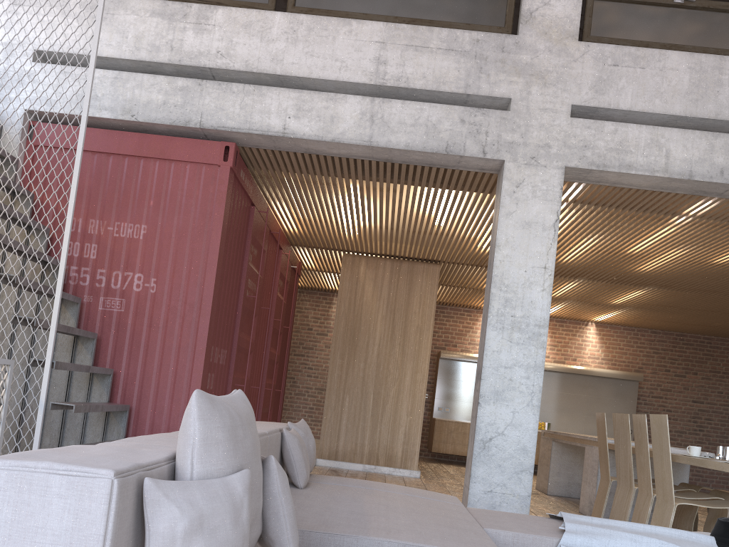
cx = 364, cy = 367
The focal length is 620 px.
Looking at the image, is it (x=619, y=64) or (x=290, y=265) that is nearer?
(x=619, y=64)

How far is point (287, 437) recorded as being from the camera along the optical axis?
11.7 feet

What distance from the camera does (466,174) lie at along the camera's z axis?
6365 millimetres

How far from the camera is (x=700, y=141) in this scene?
17.8 ft

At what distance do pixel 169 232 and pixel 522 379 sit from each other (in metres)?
3.39

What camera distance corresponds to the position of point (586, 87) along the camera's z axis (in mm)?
5482

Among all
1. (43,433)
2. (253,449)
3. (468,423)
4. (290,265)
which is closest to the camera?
(253,449)

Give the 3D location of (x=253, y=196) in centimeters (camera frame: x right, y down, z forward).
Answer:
(-118, -182, 665)

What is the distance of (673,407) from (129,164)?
11675 millimetres

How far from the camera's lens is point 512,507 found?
17.3ft

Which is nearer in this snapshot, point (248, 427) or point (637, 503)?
point (248, 427)

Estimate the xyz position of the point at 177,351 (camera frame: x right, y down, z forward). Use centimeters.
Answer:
(-167, -14, 557)

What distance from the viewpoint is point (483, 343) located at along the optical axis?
18.0 feet

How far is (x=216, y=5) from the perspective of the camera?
224 inches

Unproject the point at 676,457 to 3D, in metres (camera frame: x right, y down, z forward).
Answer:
(2.62, 0.76, 5.25)

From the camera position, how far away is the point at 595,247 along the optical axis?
307 inches

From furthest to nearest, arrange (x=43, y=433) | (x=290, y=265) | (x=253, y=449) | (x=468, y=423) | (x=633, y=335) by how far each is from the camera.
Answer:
(x=633, y=335) > (x=468, y=423) > (x=290, y=265) > (x=43, y=433) > (x=253, y=449)

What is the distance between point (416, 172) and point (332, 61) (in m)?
1.23

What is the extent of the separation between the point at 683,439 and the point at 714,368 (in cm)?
162

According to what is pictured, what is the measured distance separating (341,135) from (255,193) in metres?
1.53

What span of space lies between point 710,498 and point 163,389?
16.0ft

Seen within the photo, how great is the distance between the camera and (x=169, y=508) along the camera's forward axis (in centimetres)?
147

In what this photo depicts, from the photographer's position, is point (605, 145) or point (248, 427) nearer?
point (248, 427)
